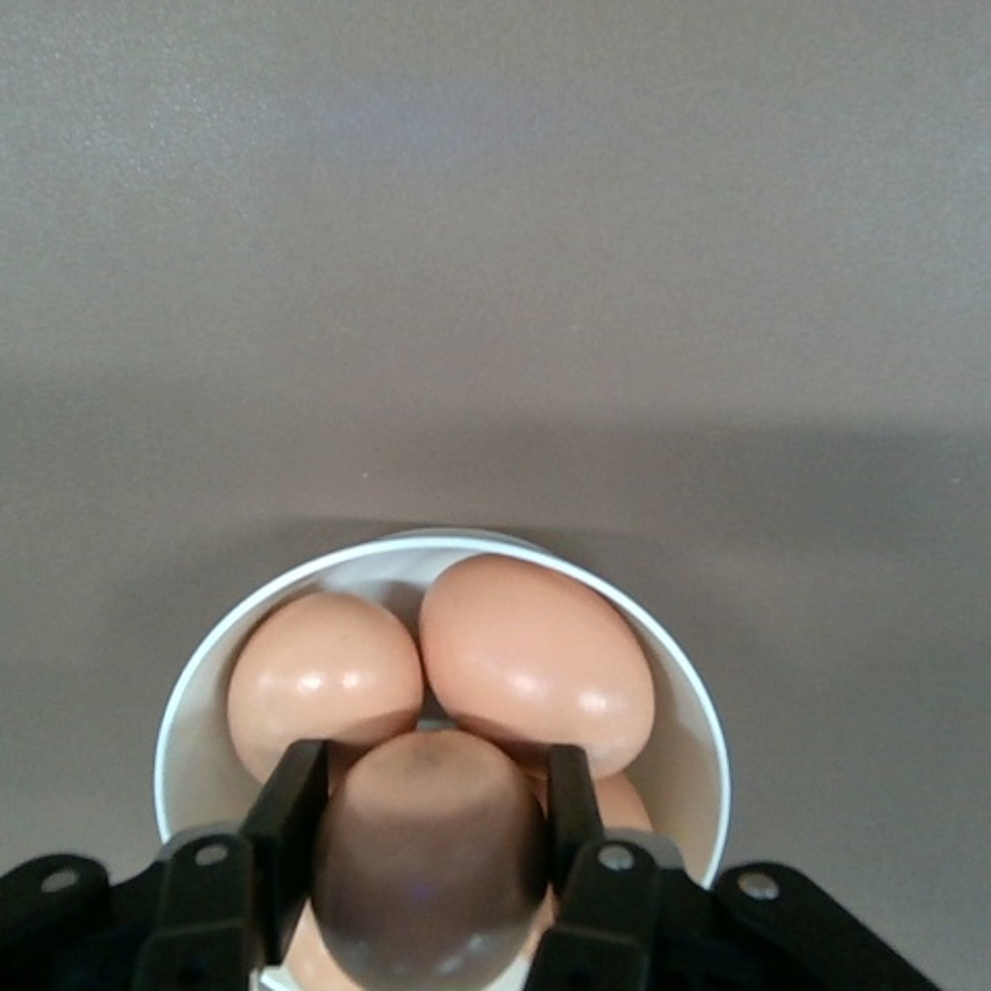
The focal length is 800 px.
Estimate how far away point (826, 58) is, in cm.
17.0
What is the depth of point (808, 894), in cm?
10.6
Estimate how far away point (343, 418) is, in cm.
18.8
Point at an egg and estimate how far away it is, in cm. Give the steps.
Location: (535, 661)
Opposite edges: (425, 593), (646, 734)
Apparent size = √((646 - 425)² + (734 - 593)²) = 262 px
Actual size ≈ 5.4 cm
Distance = focal length × actual size / apparent size = 800 × 5.4 / 262 = 16.5 cm
